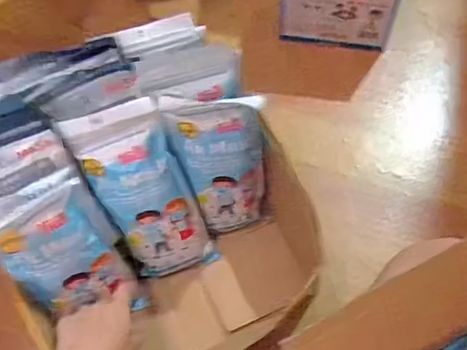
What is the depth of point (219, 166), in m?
0.561
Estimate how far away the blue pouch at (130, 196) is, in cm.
57.0
